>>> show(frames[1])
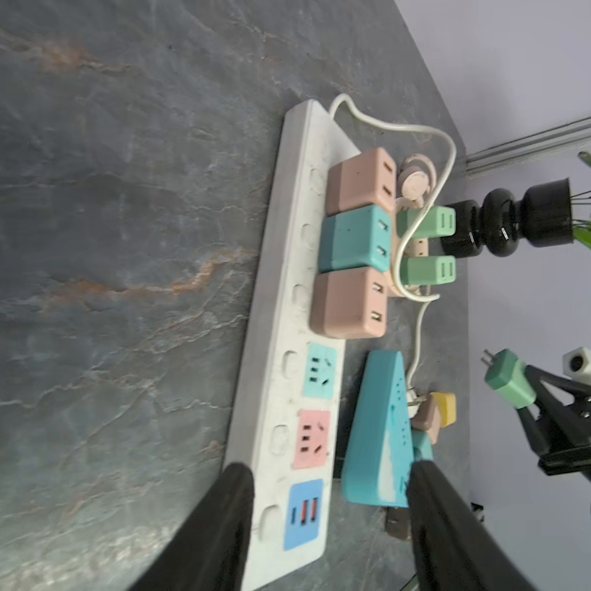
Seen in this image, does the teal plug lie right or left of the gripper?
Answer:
Right.
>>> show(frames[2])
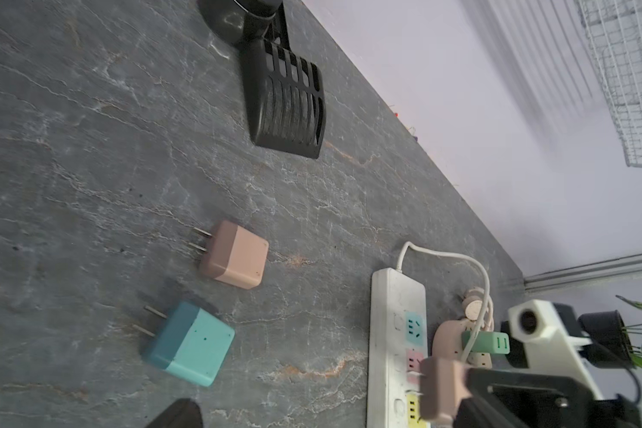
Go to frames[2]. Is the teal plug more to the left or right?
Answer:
Left.
